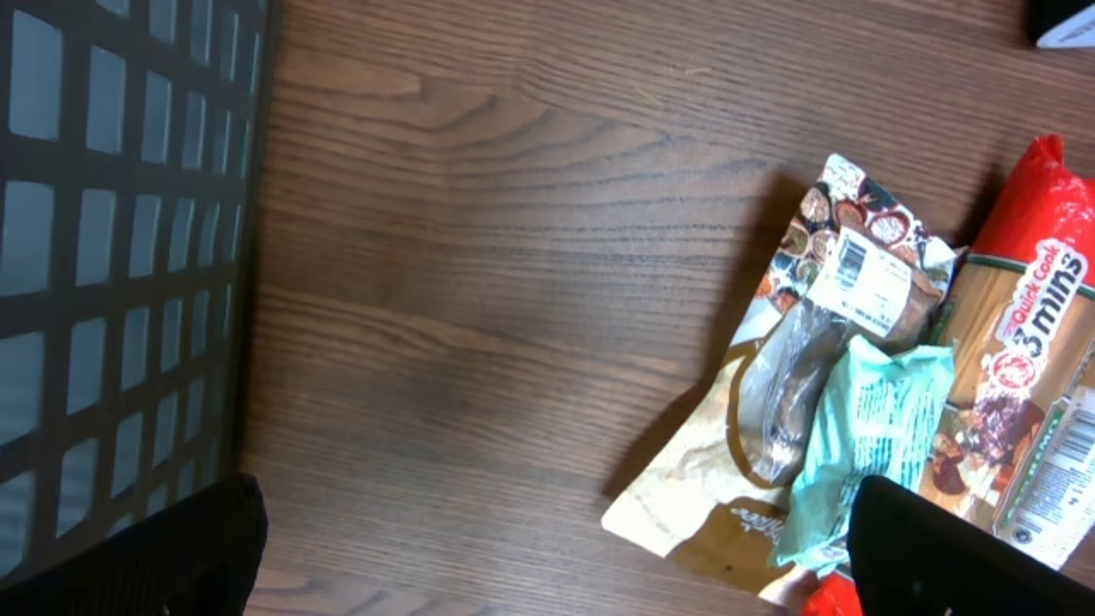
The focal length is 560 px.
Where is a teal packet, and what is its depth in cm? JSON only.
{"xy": [876, 420], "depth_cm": 26.3}
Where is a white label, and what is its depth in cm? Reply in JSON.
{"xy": [864, 279], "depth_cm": 27.0}
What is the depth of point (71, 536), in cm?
16.9
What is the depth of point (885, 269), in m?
0.273
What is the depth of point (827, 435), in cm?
27.1
